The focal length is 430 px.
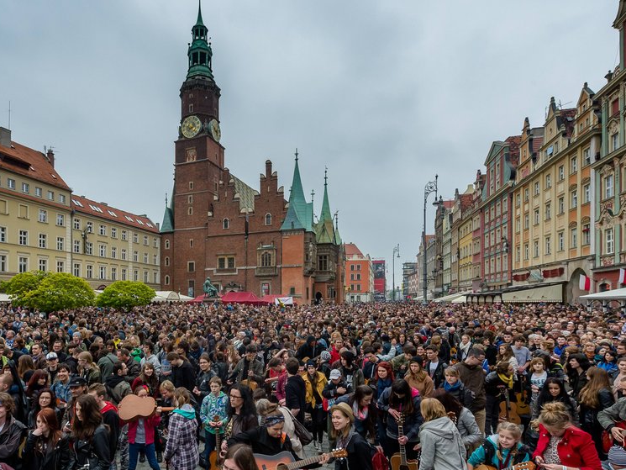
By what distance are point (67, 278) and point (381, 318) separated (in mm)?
18616

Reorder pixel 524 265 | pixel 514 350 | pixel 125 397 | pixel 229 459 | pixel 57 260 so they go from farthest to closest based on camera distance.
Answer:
pixel 57 260 > pixel 524 265 > pixel 514 350 > pixel 125 397 > pixel 229 459

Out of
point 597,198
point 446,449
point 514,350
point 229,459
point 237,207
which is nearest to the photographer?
point 229,459

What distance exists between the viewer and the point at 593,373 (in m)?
5.64

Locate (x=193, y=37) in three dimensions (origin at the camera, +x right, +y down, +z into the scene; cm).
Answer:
(-1829, -3033, 6680)

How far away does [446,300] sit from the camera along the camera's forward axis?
38945 millimetres

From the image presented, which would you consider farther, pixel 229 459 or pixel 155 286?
pixel 155 286

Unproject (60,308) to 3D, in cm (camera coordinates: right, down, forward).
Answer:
(-1427, 419, 2491)

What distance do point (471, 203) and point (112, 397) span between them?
183 ft

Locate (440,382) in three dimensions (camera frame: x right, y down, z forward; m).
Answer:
(2.33, 2.68, 7.78)

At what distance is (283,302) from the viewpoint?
42.6 m

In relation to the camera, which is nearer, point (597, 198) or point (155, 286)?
point (597, 198)

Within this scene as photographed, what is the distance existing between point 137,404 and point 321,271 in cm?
5661

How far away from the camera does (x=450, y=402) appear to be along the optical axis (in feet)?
16.1

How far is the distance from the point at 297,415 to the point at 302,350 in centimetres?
391

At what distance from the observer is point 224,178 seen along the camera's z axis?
64427mm

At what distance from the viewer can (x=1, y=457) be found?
4.75 metres

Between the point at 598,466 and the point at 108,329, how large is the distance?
14528mm

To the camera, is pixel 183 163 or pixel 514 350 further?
pixel 183 163

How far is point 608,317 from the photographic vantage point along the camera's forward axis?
1619cm

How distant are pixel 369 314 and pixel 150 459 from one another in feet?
61.3

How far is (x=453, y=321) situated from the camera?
1601 centimetres

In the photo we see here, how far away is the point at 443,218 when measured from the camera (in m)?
71.1
